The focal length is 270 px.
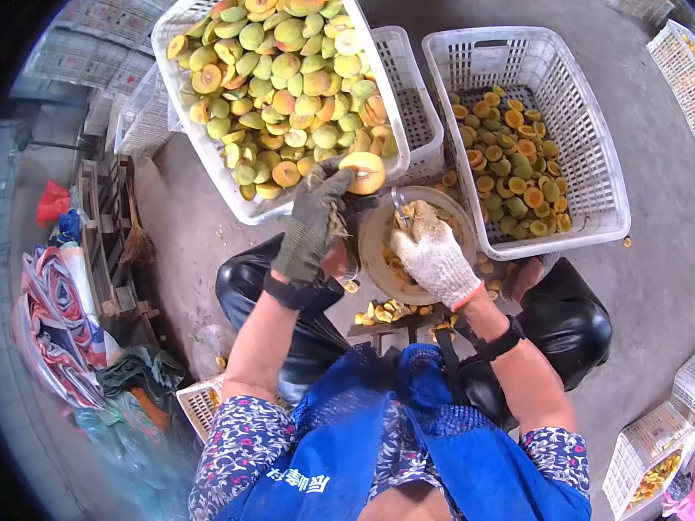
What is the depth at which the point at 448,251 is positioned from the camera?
279 mm

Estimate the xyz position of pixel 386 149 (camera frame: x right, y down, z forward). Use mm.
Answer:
(70, -211, 472)

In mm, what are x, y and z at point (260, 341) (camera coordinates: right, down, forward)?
(-111, 100, 315)

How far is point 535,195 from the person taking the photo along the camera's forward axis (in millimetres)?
547

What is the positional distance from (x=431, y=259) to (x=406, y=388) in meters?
0.203

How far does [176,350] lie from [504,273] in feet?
5.145

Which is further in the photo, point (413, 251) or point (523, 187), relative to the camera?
point (523, 187)

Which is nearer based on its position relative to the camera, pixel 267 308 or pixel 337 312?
pixel 267 308

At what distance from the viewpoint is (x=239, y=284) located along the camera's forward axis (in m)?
0.421

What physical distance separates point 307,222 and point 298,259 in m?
0.044

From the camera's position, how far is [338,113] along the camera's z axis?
454 mm

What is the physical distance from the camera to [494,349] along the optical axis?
10.52 inches

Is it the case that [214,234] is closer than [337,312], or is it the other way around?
[337,312]

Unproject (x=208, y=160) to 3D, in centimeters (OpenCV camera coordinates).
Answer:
(-27.4, -19.2, 44.3)

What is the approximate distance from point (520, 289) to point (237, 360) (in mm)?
622

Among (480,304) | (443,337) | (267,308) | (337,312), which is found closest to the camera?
(480,304)

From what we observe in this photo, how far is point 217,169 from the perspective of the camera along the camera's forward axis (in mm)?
462

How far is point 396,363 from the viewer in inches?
15.41

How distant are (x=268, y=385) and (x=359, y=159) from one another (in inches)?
12.73

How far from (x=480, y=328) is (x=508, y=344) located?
0.143ft

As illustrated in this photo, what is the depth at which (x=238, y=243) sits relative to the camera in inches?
37.71

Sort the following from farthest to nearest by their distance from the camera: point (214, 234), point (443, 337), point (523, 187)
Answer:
point (214, 234) > point (523, 187) > point (443, 337)

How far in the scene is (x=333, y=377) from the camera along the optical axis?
407 millimetres
